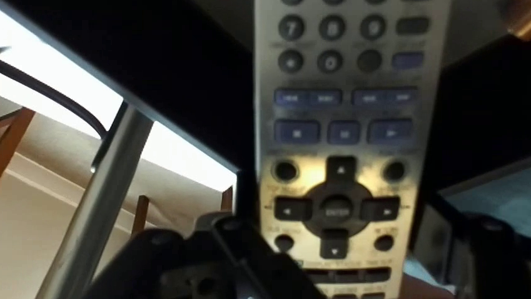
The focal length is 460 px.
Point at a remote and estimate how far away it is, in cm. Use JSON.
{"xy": [341, 116], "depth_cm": 12.7}
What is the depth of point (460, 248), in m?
0.117
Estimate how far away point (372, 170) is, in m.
0.134
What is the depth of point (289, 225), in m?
0.142
